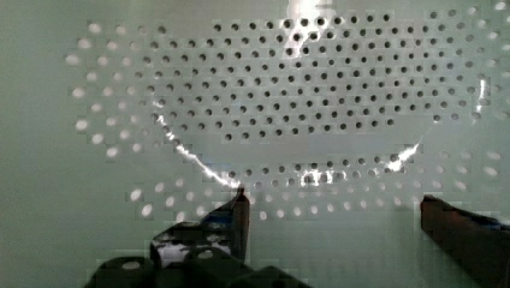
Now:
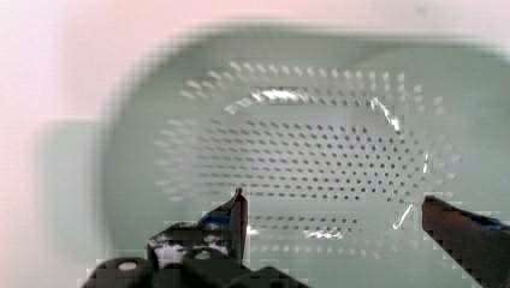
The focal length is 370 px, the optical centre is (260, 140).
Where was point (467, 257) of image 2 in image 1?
on the gripper
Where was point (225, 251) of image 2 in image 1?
on the gripper
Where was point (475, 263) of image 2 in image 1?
on the gripper
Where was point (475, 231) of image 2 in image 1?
on the gripper
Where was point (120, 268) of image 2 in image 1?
on the gripper
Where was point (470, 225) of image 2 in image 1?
on the gripper
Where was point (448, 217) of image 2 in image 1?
on the gripper
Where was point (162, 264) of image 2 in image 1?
on the gripper
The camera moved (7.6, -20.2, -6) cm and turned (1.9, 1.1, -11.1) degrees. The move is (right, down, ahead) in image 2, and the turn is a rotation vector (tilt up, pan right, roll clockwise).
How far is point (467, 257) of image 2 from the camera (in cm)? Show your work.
Match in image 1: it moves with the camera, so can't triangulate
Depth ≈ 13.7 cm
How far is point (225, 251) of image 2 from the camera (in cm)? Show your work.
Match in image 1: it moves with the camera, so can't triangulate
Depth ≈ 10.8 cm
